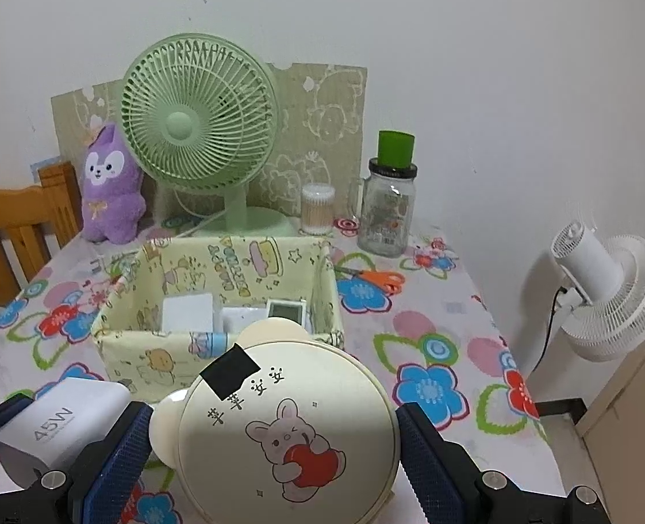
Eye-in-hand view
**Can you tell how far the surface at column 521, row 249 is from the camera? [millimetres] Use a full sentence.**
The surface at column 521, row 249 sits 721 mm from the camera.

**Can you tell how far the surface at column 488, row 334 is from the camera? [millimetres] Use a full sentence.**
The surface at column 488, row 334 sits 406 mm from the camera.

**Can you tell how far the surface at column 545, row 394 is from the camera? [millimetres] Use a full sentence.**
The surface at column 545, row 394 sits 1048 mm from the camera.

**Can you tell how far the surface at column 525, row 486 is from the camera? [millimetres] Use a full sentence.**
The surface at column 525, row 486 sits 230 mm from the camera.

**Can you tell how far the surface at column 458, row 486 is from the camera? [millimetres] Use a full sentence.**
The surface at column 458, row 486 sits 66 mm from the camera.

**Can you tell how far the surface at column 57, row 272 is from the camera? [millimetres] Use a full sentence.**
The surface at column 57, row 272 sits 466 mm from the camera.

